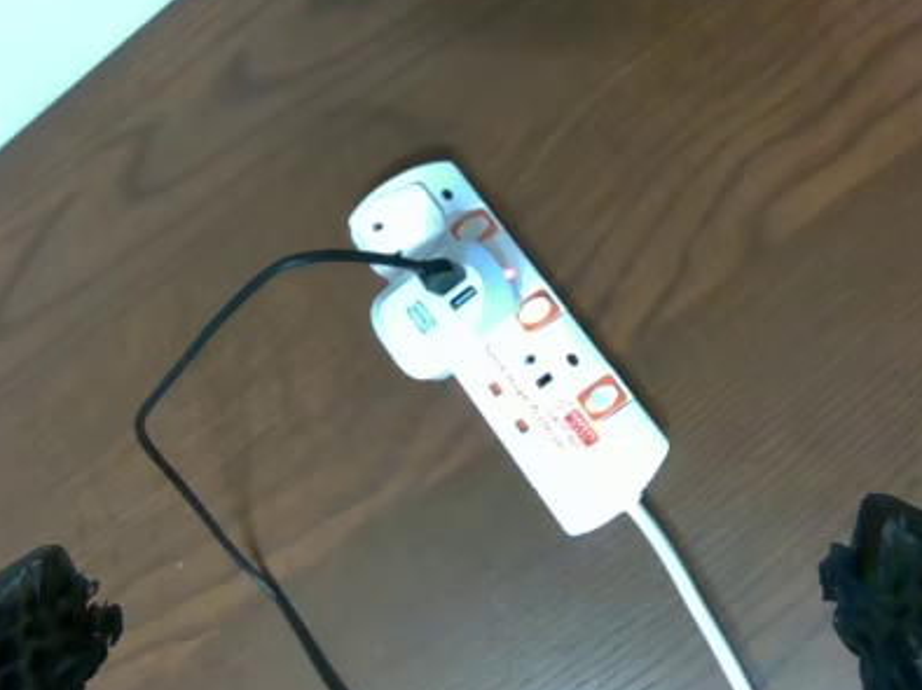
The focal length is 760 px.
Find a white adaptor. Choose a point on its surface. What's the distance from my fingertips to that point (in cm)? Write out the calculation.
Where the fingertips would meet: pixel (436, 588), depth ≈ 9.5 cm
White adaptor: pixel (487, 333), depth ≈ 36.2 cm
Ahead = object depth − fingertip depth = 36.2 − 9.5 = 26.7 cm
Right of the fingertips ≈ 2.4 cm
Down from the fingertips ≈ -2.4 cm
Distance = √(ahead² + right² + down²) = √(26.7² + 2.4² + (-2.4)²) = 26.9 cm
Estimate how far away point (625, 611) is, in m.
0.375
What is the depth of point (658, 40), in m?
0.409
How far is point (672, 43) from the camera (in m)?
0.407
